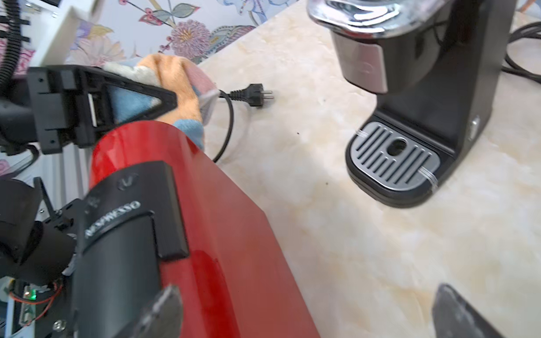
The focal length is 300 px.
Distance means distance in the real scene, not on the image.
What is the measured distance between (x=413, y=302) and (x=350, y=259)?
0.071 meters

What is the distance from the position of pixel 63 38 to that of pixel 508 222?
1.481 ft

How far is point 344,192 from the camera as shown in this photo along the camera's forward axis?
0.368 meters

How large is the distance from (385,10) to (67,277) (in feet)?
1.600

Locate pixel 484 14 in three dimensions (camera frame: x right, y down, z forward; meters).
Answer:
(0.168, -0.113, 0.202)

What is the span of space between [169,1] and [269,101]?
323mm

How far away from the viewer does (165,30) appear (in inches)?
25.72

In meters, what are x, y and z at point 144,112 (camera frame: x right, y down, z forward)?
(-0.119, -0.053, 0.299)

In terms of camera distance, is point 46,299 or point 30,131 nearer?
point 30,131

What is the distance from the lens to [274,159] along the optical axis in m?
0.439

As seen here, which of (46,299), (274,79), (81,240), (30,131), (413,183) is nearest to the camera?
(81,240)

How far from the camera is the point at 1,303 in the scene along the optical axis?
0.473 metres

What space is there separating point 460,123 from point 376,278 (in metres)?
0.175

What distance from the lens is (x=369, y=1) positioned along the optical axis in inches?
6.70

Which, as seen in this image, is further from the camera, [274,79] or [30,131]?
[274,79]

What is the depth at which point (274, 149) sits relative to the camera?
44.9cm

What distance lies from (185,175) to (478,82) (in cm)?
27.2

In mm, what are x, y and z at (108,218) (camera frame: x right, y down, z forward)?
(-89, 25, 183)

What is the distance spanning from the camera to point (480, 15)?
0.202 metres

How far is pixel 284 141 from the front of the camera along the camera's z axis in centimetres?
45.0

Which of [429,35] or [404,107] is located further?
[404,107]

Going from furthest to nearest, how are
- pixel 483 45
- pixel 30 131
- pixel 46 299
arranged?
pixel 46 299 → pixel 30 131 → pixel 483 45

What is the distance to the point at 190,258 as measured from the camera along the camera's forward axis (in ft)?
0.571
